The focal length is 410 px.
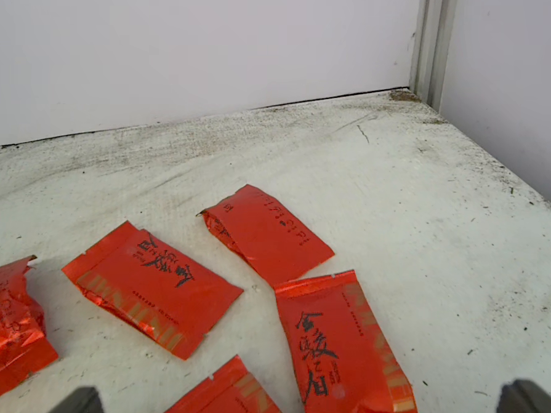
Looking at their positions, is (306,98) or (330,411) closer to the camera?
(330,411)

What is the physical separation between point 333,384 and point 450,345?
0.08 m

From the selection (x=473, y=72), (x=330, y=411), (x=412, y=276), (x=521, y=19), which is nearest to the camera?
(x=330, y=411)

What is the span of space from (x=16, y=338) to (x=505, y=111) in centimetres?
43.4

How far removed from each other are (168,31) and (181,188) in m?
0.16

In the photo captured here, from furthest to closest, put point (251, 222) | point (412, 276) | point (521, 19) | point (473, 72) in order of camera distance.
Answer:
point (473, 72) > point (521, 19) > point (251, 222) > point (412, 276)

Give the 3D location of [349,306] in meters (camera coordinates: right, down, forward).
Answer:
(0.045, 0.054, 0.247)

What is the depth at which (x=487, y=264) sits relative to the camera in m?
0.29

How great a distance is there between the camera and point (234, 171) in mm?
392

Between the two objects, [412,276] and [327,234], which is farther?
[327,234]

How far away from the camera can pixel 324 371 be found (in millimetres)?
214

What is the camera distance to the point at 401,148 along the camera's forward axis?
41.5cm

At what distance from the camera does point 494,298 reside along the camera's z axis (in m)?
0.27

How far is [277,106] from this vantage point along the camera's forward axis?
49.9 centimetres

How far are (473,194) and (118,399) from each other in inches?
11.82

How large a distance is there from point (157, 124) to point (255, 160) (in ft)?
0.44

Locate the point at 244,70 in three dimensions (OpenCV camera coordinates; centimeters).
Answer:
(-3.4, -14.5, 46.2)

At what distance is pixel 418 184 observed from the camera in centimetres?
36.7

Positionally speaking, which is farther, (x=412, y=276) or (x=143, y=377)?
(x=412, y=276)

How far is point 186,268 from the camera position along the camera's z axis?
284 mm

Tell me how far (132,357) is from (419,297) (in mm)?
178

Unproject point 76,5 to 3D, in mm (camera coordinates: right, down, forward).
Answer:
(-185, -176, 384)

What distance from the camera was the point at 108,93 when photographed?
438mm
